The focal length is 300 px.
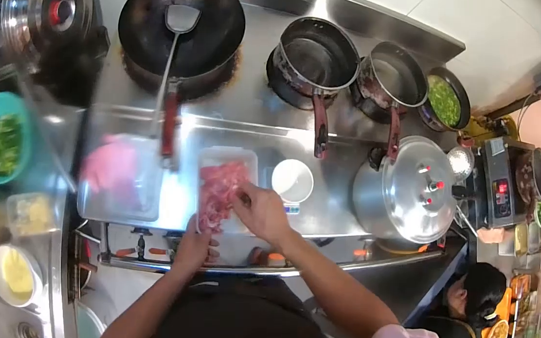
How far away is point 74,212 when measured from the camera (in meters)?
0.66

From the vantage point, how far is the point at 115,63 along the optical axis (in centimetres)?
68.5

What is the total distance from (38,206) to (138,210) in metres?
0.28

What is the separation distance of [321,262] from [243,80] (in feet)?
1.82

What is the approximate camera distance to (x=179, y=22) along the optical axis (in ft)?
2.35

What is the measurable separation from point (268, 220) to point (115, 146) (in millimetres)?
464

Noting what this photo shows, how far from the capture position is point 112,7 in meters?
0.85

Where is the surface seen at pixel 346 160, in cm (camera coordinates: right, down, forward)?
(23.1, -2.3, 89.2)

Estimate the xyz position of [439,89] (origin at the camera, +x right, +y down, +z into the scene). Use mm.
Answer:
(643, -289, 974)

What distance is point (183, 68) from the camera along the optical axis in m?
0.76

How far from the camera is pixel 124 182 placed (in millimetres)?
698

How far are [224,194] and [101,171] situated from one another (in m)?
0.33

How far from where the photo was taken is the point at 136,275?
4.181ft

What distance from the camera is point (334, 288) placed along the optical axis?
449mm

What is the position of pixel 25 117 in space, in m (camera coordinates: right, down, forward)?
(-0.646, -0.107, 0.575)

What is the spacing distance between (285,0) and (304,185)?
1.953ft

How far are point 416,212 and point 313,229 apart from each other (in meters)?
0.38

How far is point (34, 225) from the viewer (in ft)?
1.85
